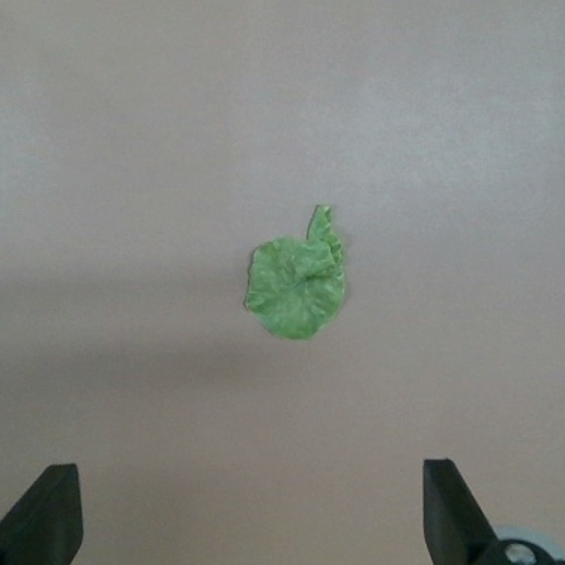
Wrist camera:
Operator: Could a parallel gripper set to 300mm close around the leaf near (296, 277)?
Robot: yes
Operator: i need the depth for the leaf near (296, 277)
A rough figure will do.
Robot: about 625mm
